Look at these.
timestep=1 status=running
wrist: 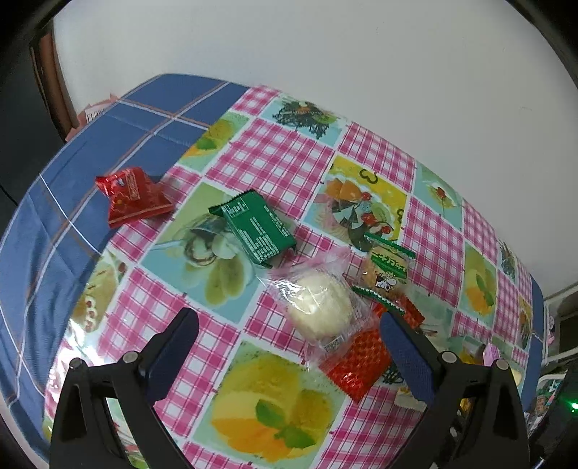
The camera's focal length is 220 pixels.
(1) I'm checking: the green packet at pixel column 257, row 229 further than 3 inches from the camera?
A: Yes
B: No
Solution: A
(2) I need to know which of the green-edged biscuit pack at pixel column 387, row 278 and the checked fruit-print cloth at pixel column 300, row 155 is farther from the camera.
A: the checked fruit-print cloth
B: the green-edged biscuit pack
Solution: A
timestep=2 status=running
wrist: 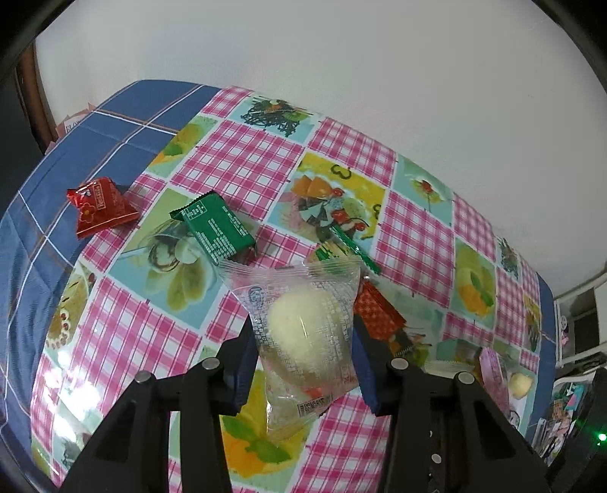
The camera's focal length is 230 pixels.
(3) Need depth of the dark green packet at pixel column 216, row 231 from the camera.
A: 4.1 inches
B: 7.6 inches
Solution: B
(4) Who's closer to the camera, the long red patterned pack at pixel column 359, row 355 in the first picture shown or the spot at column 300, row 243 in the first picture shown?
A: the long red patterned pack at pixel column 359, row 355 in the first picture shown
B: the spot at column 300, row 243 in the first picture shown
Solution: A
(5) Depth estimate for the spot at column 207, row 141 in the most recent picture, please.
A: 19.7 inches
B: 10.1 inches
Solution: B
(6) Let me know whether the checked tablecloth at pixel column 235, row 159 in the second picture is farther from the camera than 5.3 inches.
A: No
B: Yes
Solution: B
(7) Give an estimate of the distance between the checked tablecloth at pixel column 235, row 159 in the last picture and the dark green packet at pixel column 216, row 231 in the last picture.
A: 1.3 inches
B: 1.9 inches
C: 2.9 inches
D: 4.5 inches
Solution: D
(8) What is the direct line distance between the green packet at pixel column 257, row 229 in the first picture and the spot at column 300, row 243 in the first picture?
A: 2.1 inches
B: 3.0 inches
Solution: A
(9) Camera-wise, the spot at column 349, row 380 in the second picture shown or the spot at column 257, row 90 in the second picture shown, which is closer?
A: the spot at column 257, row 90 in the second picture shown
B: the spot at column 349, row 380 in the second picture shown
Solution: B
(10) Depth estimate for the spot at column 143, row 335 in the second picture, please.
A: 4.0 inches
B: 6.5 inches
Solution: B
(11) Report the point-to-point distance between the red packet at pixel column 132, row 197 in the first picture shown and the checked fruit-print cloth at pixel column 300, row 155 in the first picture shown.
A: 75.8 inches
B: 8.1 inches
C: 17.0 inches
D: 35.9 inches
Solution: B
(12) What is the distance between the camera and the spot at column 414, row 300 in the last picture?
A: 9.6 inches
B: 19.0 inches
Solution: A
